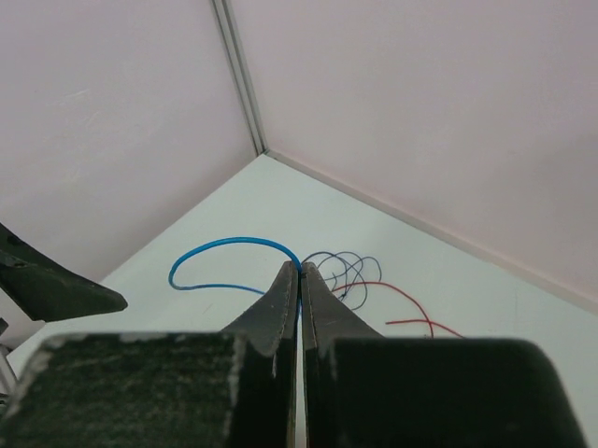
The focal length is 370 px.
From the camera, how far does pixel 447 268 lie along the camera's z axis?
0.68m

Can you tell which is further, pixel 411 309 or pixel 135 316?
pixel 135 316

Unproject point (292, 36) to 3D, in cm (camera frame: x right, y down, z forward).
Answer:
(-1.9, -35.2, 67.4)

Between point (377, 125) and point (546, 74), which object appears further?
point (377, 125)

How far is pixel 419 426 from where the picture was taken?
0.097 feet

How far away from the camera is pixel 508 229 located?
0.62 m

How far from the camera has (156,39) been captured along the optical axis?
68.6cm

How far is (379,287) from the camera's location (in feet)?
2.20

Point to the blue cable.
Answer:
(234, 241)

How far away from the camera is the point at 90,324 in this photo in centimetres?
71.0

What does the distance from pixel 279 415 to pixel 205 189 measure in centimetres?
92.3

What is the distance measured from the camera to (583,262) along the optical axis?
56.7cm

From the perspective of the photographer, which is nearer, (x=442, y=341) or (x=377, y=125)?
(x=442, y=341)

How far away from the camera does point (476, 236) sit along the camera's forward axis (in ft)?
2.26

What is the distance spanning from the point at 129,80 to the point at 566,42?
2.250ft

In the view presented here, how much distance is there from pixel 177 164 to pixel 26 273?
25.36 inches

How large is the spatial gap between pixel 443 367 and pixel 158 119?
32.61 inches

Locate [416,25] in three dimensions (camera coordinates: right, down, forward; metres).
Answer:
(0.157, -0.280, 0.504)
